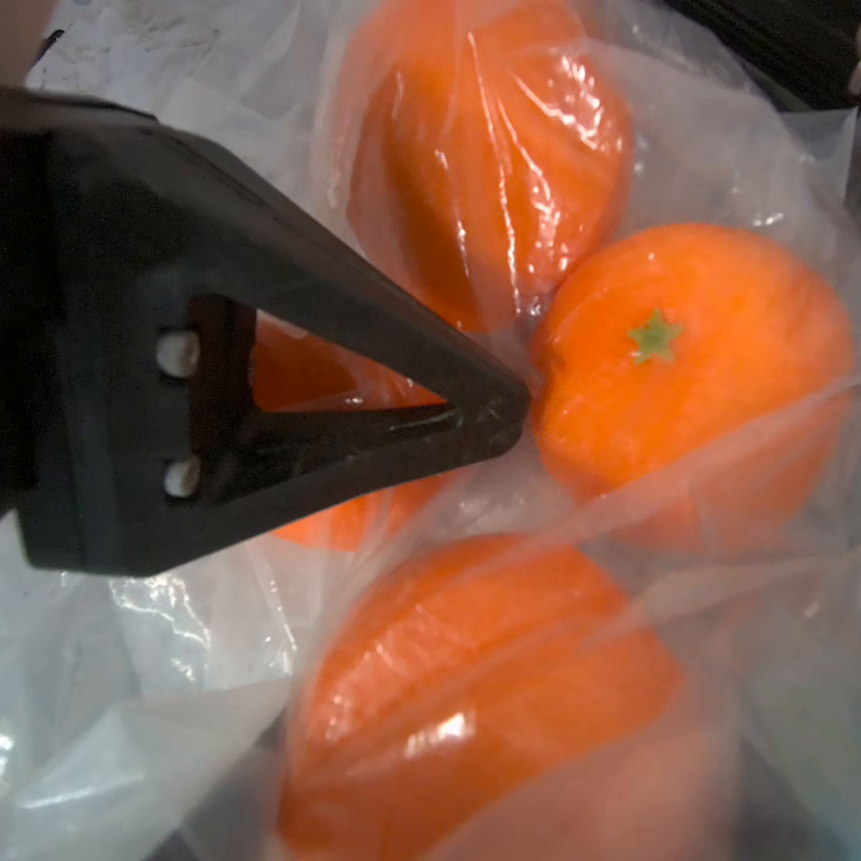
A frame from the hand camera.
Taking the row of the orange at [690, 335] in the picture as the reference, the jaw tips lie below it.
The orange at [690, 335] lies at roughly 4 inches from the camera.
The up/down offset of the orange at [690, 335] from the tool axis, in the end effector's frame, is 2 inches up.
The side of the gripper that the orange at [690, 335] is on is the right.
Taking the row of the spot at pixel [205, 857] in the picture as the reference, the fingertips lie above it.
